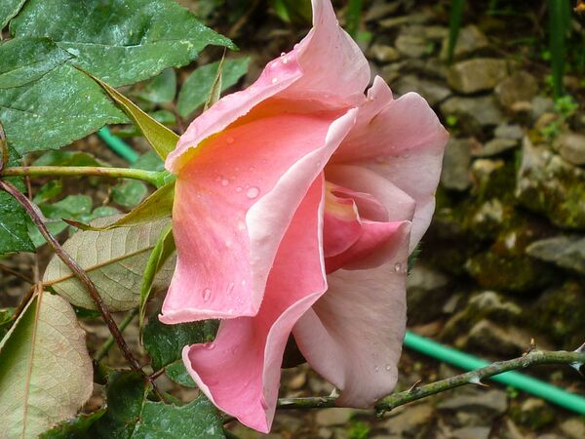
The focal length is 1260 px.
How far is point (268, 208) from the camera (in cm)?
28.6
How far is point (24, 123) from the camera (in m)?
0.364
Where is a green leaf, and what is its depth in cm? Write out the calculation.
Pixel: (109, 264)
Endpoints: (46, 284), (173, 259)
Apparent span = √((173 - 46)² + (284 - 259)²) = 129 px
True span ≈ 3.7 cm
Distance = focal length × true span / apparent span = 1260 × 3.7 / 129 = 36.1 cm
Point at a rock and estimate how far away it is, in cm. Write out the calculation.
Pixel: (496, 339)
Endpoints: (460, 339), (529, 341)
Apparent span = √((529 - 460)² + (341 - 339)²) = 69 px
True span ≈ 6.6 cm
Distance = focal length × true span / apparent span = 1260 × 6.6 / 69 = 120.5 cm
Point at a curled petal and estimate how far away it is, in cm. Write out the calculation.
Pixel: (267, 329)
Endpoints: (224, 411), (322, 179)
Apparent span = √((322 - 224)² + (411 - 179)²) = 252 px
True span ≈ 5.9 cm
Distance = focal length × true span / apparent span = 1260 × 5.9 / 252 = 29.5 cm
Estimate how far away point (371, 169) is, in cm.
33.2
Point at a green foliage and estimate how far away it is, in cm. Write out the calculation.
Pixel: (155, 267)
Endpoints: (139, 327), (170, 224)
Apparent span = √((170 - 139)² + (327 - 224)²) = 108 px
True span ≈ 2.8 cm
Distance = focal length × true span / apparent span = 1260 × 2.8 / 108 = 32.7 cm
